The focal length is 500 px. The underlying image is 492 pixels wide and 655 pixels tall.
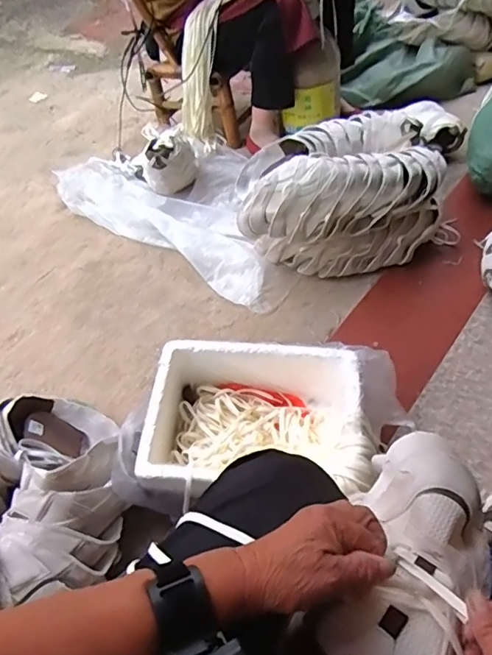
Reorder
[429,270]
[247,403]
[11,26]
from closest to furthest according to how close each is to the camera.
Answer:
[247,403] < [429,270] < [11,26]

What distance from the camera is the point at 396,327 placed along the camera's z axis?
1.089 metres

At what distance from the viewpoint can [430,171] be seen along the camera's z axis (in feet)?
3.489

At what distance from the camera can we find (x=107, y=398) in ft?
3.598

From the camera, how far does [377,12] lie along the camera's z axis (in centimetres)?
178.5

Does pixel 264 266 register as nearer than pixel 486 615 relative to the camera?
No

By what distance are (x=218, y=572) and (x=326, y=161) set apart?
0.907 m

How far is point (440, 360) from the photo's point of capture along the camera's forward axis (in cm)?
103.8

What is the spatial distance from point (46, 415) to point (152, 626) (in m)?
0.684

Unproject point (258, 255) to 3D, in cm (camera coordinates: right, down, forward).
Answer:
(3.0, -17.7, 124.3)

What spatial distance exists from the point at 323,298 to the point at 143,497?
2.029 ft

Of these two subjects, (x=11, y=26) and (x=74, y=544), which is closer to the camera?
(x=74, y=544)

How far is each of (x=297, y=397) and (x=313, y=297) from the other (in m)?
0.305

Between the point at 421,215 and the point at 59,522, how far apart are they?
94.7 centimetres

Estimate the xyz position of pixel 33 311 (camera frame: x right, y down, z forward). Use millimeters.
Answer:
(-535, -40, 1271)

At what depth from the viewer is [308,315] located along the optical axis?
1.148 meters

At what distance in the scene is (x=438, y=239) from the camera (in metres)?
1.219

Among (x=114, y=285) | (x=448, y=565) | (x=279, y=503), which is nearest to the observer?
(x=448, y=565)

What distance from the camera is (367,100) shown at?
174.9 centimetres

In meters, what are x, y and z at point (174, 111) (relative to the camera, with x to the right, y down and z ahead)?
(-0.238, -0.717, 1.673)

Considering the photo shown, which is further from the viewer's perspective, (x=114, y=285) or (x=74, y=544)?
(x=114, y=285)

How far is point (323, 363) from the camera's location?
2.832 feet

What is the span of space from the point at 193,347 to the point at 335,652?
56.7cm
